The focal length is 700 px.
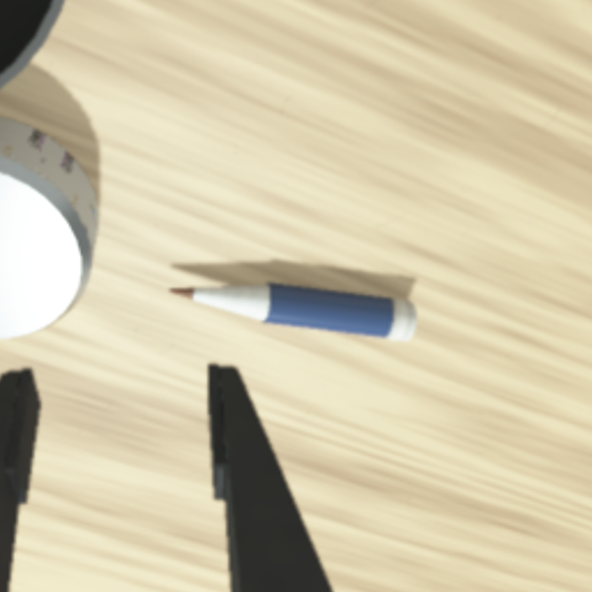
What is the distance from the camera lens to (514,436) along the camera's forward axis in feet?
1.257

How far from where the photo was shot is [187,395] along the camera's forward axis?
339 millimetres

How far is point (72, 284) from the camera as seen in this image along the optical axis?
0.802 ft

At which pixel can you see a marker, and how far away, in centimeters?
(314, 307), 29.2 centimeters

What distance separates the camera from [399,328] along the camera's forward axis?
0.302 m

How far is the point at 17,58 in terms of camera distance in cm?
18.0

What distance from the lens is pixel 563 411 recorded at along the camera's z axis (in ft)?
1.227
